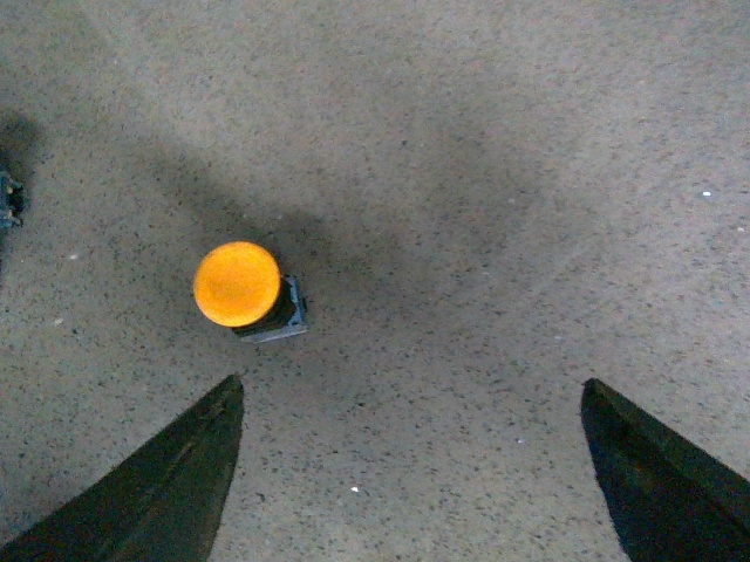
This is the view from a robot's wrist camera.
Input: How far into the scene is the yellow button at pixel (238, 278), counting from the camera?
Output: It's about 194 millimeters away.
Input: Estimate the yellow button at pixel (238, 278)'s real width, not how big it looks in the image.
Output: Just about 37 millimeters.
